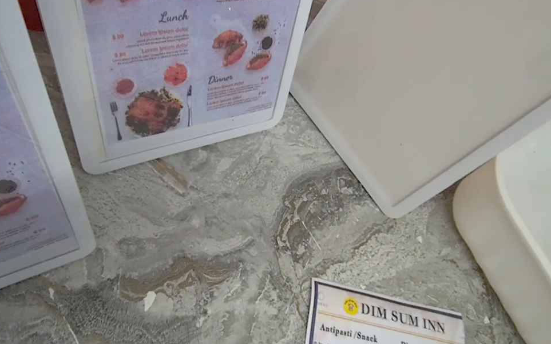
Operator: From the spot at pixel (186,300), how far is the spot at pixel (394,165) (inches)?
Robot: 7.6 in
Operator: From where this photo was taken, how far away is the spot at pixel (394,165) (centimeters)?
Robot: 32.5 cm
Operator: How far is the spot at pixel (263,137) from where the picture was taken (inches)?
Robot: 13.3 in
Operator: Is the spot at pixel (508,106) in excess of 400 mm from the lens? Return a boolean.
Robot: false
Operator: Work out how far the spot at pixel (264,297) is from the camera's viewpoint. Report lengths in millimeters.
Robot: 281 mm
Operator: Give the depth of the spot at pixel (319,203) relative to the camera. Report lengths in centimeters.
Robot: 32.9 cm
